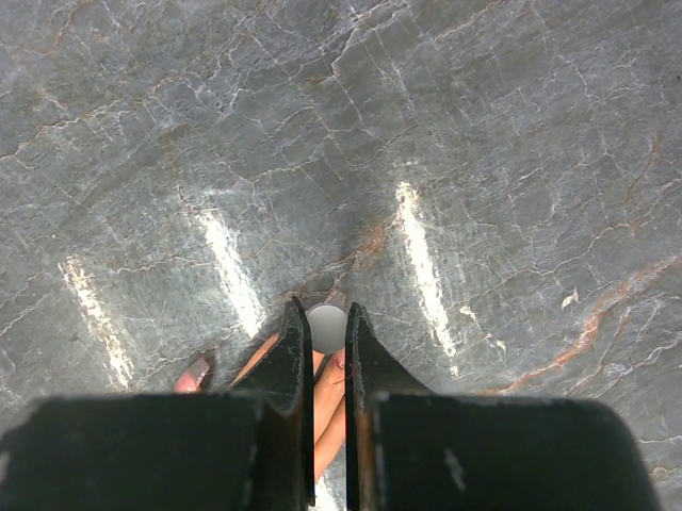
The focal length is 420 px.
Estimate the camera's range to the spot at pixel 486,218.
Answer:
184 millimeters
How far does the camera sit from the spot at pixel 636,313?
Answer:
194 millimeters
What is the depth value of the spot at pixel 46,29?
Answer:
168 millimeters
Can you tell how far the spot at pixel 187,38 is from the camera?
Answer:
167 millimeters
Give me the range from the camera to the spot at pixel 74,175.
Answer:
185 millimeters
